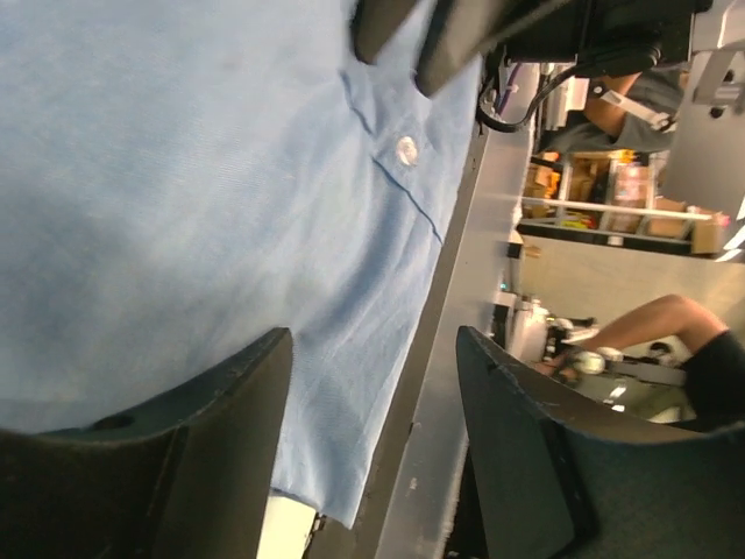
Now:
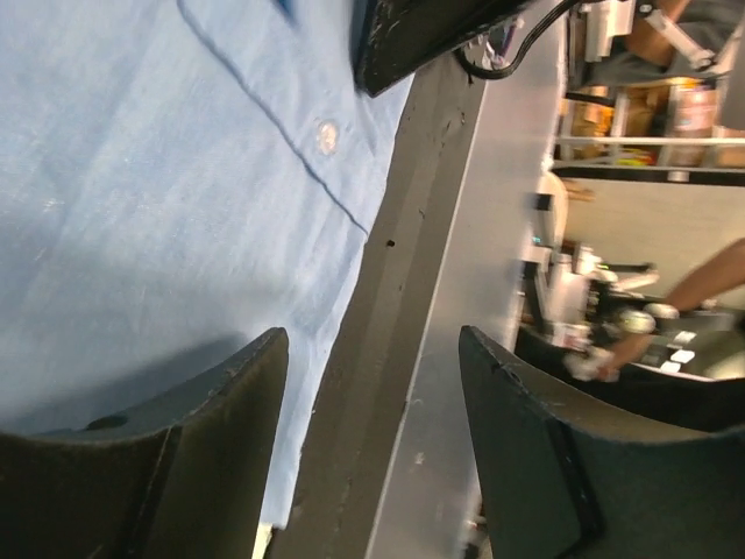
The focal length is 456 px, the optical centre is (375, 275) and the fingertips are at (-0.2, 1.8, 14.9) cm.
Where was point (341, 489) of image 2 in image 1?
[361, 503]
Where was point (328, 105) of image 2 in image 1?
[405, 122]
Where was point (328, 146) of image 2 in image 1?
[409, 158]
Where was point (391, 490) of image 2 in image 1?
[392, 512]
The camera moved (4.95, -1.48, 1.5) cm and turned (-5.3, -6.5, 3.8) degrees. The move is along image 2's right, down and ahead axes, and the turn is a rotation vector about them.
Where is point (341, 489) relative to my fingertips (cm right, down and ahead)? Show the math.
In image 1: (361, 503)
Lens distortion: small
With the camera's turn undone = (361, 503) rotated by (5.3, 6.5, -3.8) degrees = (426, 452)
Shift in x = 426 - 341 = 85 px
Pixels from centre = 426 - 375 = 51 px
Depth = (focal length · move right - pixels from centre · move ahead) / shift = (456 · 4.95 - 51 · 1.5) / 85 = (2257.2 - 76.5) / 85 = 2180.7 / 85 = 25.7 cm
Right of the camera ≈ -1.9 cm
Down from the camera ≈ 12.2 cm
Offset = (right, down, depth) - fingertips = (-1.9, 12.2, 25.7) - (-0.2, 1.8, 14.9) = (-1.7, 10.4, 10.8) cm
If I closed now, would that point be between the fingertips? no
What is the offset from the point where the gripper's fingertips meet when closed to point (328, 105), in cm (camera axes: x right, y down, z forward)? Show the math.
In image 1: (405, 122)
Lens distortion: small
With the camera's turn undone = (405, 122) rotated by (5.3, 6.5, -3.8) degrees = (447, 68)
Shift in x = 447 - 328 = 119 px
Pixels from centre = 447 - 375 = 72 px
Depth = (focal length · move right - pixels from centre · move ahead) / shift = (456 · 4.95 - 72 · 1.5) / 119 = (2257.2 - 108) / 119 = 2149.2 / 119 = 18.1 cm
Right of the camera = (x - centre x) · depth / focal length = (328 - 375) · 18.1 / 456 = -1.9 cm
Down from the camera = (y - centre y) · depth / focal length = (105 - 275) · 18.1 / 456 = -6.7 cm
Offset = (right, down, depth) - fingertips = (-1.9, -6.7, 18.1) - (-0.2, 1.8, 14.9) = (-1.7, -8.5, 3.2) cm
If I closed now, would that point be between the fingertips? no
